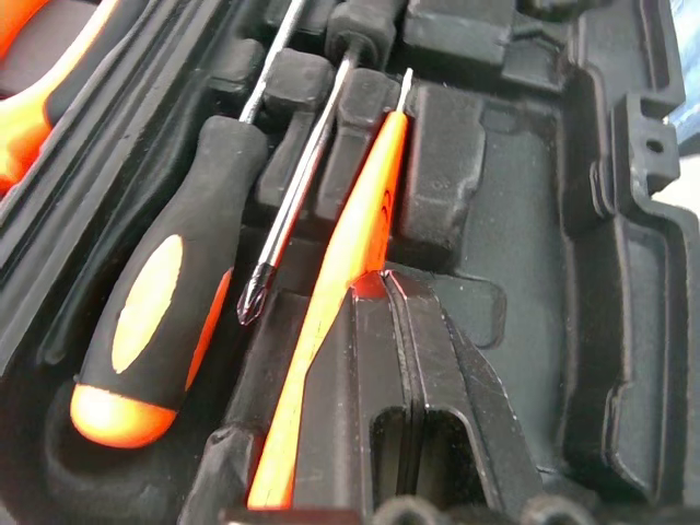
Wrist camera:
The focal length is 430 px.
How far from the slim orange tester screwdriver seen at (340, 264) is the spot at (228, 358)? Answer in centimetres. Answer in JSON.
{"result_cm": 3.5}
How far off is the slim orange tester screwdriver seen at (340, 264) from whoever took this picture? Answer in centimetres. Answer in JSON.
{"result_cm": 10.1}
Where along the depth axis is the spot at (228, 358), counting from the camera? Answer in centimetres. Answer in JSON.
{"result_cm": 10.2}
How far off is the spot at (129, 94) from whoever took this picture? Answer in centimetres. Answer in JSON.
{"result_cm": 11.4}
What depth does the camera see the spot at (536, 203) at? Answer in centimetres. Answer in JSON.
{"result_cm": 13.3}
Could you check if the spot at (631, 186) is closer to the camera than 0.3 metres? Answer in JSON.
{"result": true}
